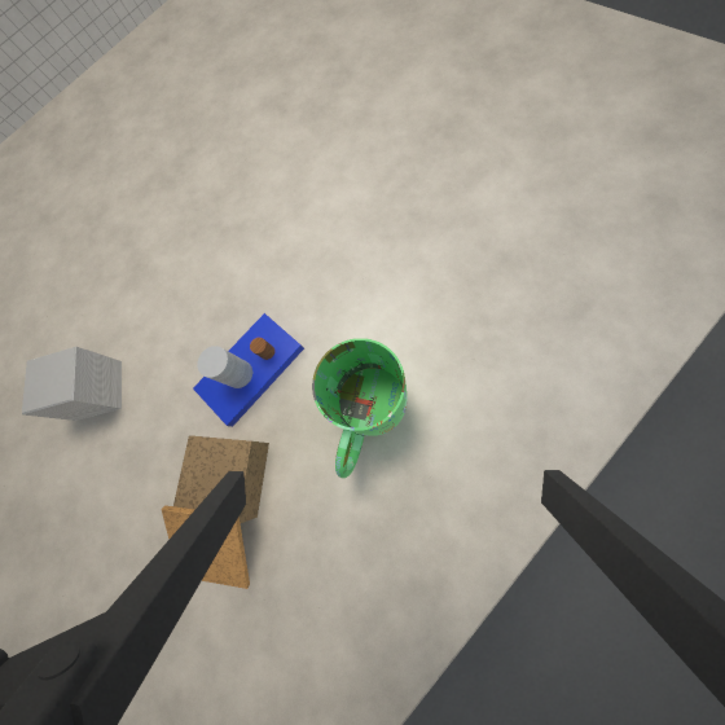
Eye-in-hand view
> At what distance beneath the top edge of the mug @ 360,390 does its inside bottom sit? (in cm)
8
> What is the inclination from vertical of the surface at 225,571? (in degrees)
56
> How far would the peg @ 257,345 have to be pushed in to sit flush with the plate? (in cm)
2
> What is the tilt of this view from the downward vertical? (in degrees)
19
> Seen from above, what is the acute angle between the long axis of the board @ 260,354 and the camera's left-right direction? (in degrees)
48
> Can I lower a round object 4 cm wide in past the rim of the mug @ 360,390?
yes
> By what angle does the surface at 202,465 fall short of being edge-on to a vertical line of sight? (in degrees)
90
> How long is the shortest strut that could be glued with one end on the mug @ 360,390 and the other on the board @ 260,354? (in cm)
6
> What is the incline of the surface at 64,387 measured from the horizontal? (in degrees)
0
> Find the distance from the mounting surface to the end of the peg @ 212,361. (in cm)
5
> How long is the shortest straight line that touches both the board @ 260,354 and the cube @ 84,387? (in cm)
10
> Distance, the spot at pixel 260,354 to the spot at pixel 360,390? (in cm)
11
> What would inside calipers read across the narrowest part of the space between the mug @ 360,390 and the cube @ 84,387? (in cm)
26
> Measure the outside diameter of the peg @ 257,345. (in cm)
2
